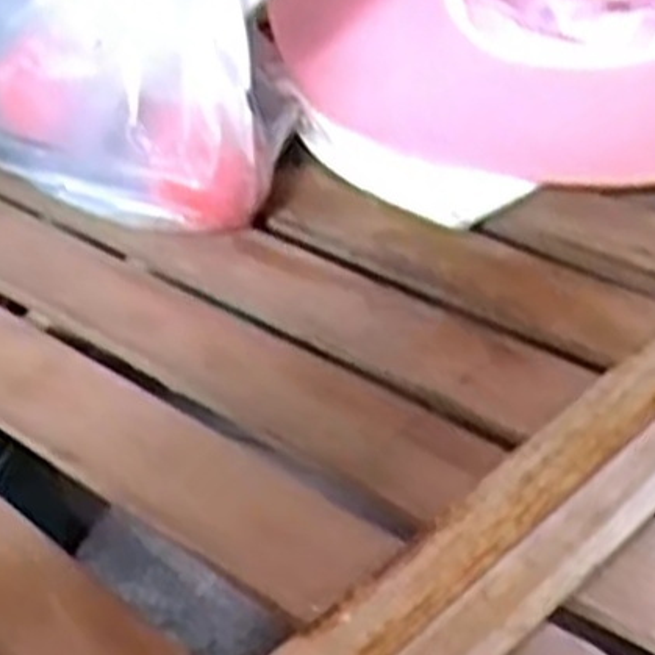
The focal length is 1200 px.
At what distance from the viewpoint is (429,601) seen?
0.469 meters

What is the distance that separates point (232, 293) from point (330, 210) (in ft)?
0.373

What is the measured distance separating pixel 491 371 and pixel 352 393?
78mm

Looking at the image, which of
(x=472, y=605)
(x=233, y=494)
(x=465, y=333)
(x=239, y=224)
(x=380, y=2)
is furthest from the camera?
(x=380, y=2)

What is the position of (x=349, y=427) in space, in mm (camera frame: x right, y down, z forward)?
(10, 47, 559)

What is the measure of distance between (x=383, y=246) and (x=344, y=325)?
0.297 feet

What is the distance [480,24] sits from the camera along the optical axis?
866mm

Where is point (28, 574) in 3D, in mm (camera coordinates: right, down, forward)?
(-126, 104, 495)

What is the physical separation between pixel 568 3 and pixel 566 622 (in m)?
0.631

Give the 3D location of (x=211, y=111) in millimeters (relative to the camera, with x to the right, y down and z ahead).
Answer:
(-65, -120, 684)

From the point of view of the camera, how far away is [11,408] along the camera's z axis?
1.842 ft

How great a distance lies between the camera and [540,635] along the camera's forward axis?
44.8cm

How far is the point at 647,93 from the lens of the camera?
84.9cm

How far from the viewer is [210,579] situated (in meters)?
0.991

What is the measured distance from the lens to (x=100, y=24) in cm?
72.7

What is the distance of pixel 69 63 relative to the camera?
2.418ft

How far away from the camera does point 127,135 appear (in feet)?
2.344

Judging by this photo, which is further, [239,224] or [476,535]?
[239,224]

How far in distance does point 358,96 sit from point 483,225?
0.584ft

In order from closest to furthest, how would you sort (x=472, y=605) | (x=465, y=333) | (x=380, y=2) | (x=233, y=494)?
(x=472, y=605), (x=233, y=494), (x=465, y=333), (x=380, y=2)

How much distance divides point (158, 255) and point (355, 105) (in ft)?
0.697

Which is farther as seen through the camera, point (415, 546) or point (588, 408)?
point (588, 408)

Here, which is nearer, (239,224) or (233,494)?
(233,494)
